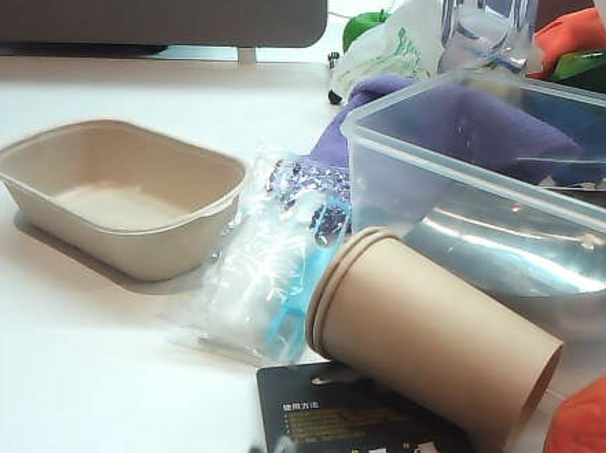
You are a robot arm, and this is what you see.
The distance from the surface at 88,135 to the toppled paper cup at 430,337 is 33.9 cm.
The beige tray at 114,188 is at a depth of 49.8 cm.
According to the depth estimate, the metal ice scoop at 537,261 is 27.5 cm from the camera.
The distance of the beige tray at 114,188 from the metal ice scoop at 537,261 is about 34.0 cm.
